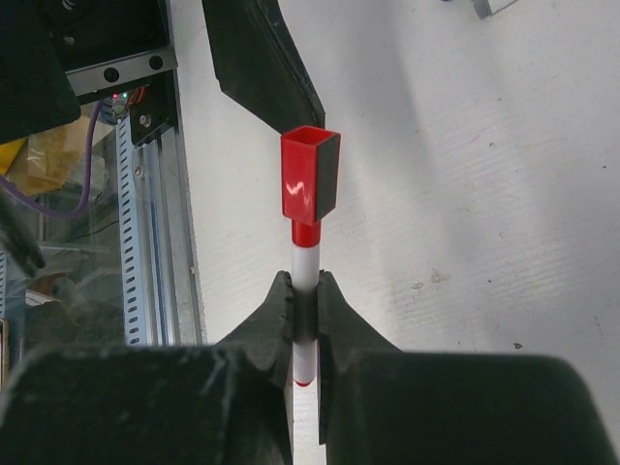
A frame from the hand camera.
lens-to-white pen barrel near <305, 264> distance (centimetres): 11.7
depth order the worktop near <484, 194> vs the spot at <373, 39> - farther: spot at <373, 39>
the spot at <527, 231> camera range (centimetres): 19.7
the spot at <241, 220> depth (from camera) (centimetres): 31.6
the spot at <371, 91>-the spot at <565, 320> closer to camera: spot at <565, 320>
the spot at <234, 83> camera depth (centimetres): 15.7
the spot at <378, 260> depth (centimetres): 24.3
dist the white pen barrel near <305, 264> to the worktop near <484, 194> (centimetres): 14.1
